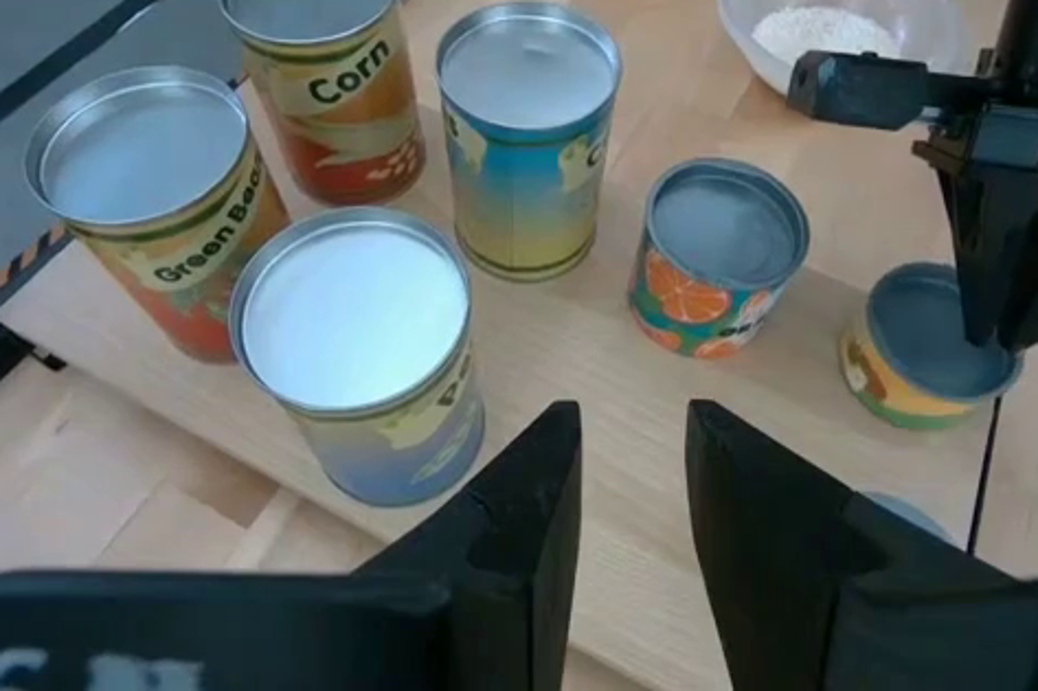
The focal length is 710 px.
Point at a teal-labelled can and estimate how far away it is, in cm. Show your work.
Pixel: (725, 240)
Opposite edges: (699, 355), (741, 162)
Apparent span = √((741 - 699)² + (355 - 162)²) = 198 px
Real span ≈ 8.4 cm
Depth = focal length × real span / apparent span = 710 × 8.4 / 198 = 30.1 cm
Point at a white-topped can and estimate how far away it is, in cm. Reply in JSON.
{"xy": [350, 306], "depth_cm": 20.5}
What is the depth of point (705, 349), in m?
0.311
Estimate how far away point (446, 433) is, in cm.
23.3
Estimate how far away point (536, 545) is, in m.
0.063
